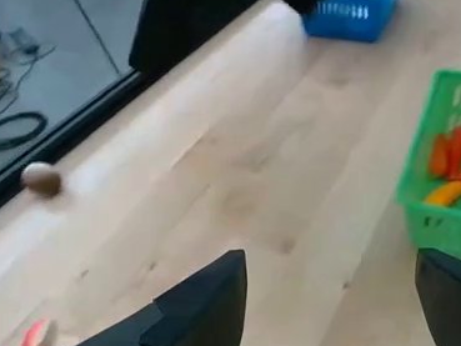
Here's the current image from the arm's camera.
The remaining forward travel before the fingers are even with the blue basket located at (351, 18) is forty-one centimetres.
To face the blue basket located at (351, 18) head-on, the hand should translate six centimetres right and ten centimetres up.
